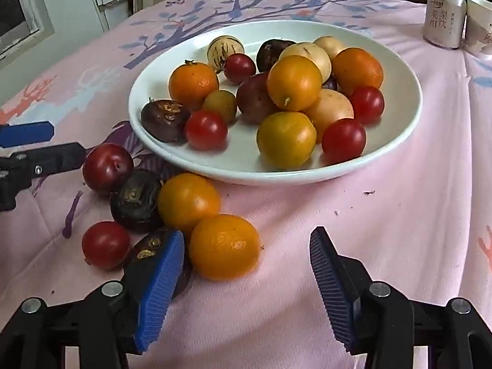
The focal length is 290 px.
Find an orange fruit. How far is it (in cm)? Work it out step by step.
Location: (224, 244)
Endpoints: (224, 214), (224, 280)
Apparent span = 280 − 214 = 66 px
Physical span ≈ 3.3 cm
Distance from the camera = focal length × physical span ÷ apparent span = 290 × 3.3 ÷ 66 = 14.5 cm
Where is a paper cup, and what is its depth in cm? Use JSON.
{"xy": [480, 44], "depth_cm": 29.9}
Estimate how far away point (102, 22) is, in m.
1.275
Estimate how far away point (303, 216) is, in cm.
17.3
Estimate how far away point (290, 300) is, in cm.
13.6
